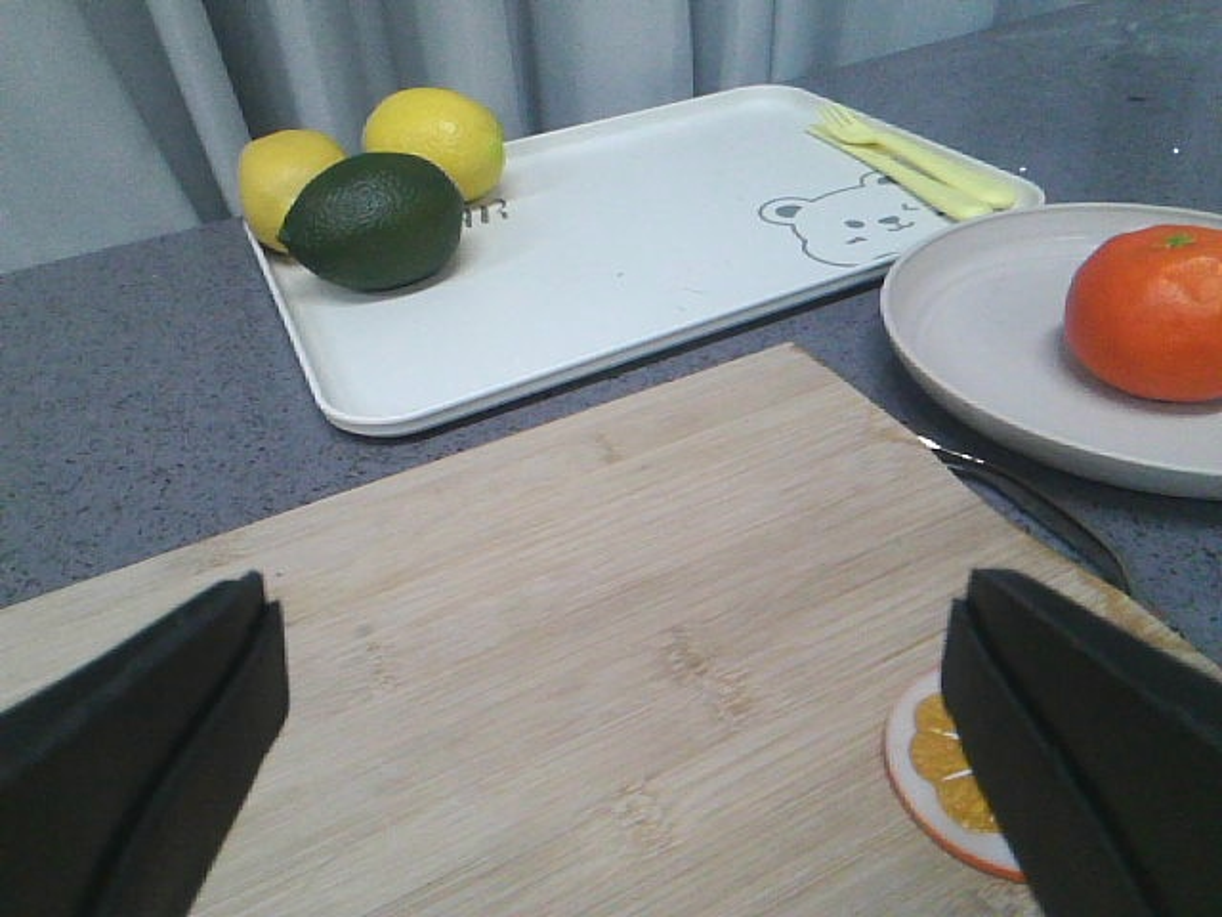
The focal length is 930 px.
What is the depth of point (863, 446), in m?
0.33
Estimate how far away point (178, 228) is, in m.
0.57
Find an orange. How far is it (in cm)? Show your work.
Pixel: (1142, 304)
Edges: (1142, 230), (1142, 396)
Size in pixels = 396 - 230 = 166 px
Physical size ~ 6.1 cm
Depth = focal length * physical size / size in pixels = 930 * 6.1 / 166 = 34.2 cm
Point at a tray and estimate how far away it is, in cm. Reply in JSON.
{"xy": [638, 234], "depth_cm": 50.5}
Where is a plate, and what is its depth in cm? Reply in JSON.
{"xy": [974, 297], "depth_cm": 41.6}
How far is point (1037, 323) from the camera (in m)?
0.40
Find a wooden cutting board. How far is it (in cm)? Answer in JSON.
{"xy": [604, 648], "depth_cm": 26.5}
